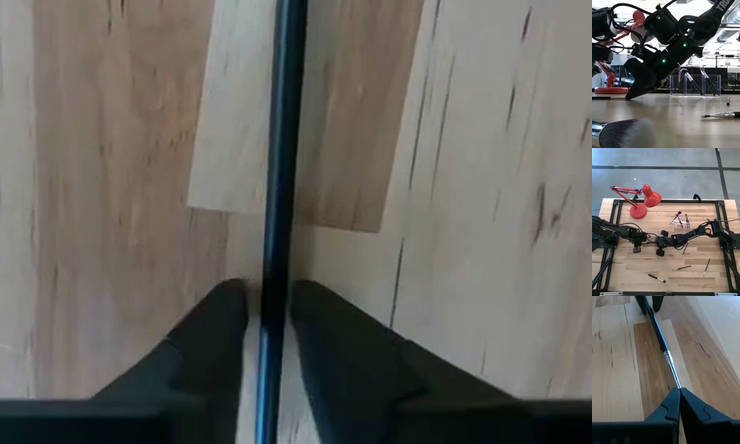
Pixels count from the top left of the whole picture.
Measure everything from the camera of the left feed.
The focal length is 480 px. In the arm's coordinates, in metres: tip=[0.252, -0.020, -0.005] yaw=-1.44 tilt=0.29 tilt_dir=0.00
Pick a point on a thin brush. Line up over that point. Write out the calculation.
Thin brush: pixel (275, 172)
Going straight down, the gripper lands at: (276, 303)
Offset right in the picture ≈ -0.001 m
Offset up in the picture ≈ 0.030 m
Picture right, in the arm's axes = (cos(yaw), sin(yaw)) = (cos(-1.44), sin(-1.44)) = (0.130, -0.991)
Picture up, in the arm's axes = (-sin(yaw), cos(yaw)) = (0.991, 0.130)
Move = offset right × picture right + offset up × picture up = -0.001 × (0.130, -0.991) + 0.030 × (0.991, 0.130) = (0.030, 0.005) m
Goal = tip + move = (0.252, -0.020) + (0.030, 0.005) = (0.282, -0.015) m
Distance to move = √(0.030² + 0.005²) = 0.030 m
Lined up to begin with (within 0.02 m)? 0.030 ≥ 0.02, so no
